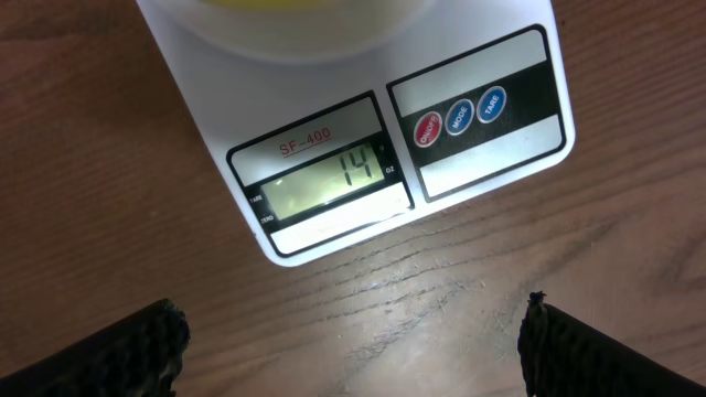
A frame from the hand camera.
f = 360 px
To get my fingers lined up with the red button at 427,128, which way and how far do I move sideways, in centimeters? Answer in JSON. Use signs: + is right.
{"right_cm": 3.1}
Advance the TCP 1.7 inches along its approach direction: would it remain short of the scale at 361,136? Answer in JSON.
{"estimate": true}
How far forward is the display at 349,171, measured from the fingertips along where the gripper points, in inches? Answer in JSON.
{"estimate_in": 3.0}
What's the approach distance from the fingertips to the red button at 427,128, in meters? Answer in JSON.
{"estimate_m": 0.080}
